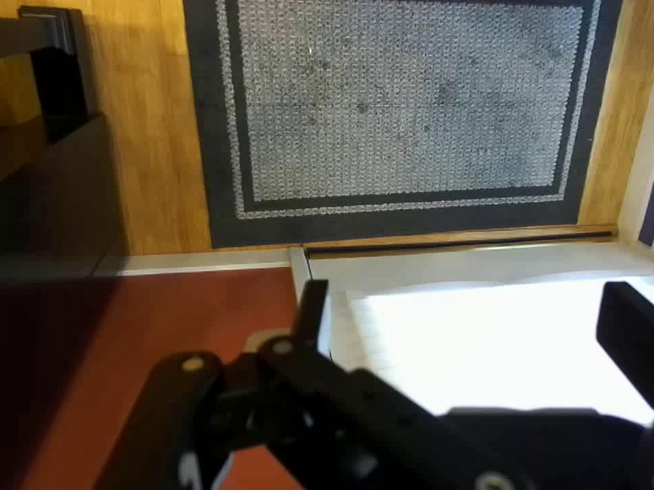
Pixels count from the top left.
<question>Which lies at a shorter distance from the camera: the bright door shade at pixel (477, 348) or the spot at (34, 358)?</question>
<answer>The spot at (34, 358).</answer>
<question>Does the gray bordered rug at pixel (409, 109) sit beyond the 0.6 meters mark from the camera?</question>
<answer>Yes.</answer>
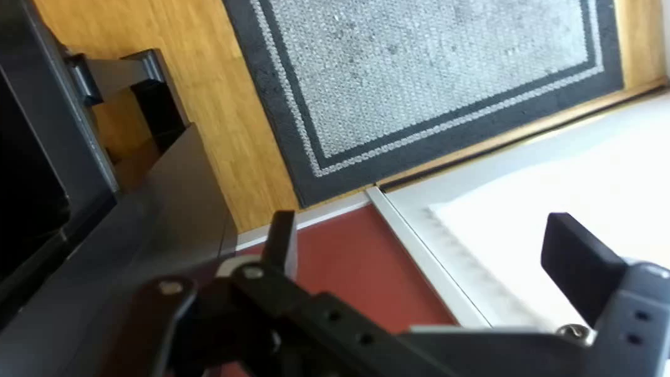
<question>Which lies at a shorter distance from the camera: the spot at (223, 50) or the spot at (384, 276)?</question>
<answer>The spot at (384, 276).</answer>
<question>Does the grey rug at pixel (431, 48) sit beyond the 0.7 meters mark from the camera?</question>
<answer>Yes.</answer>
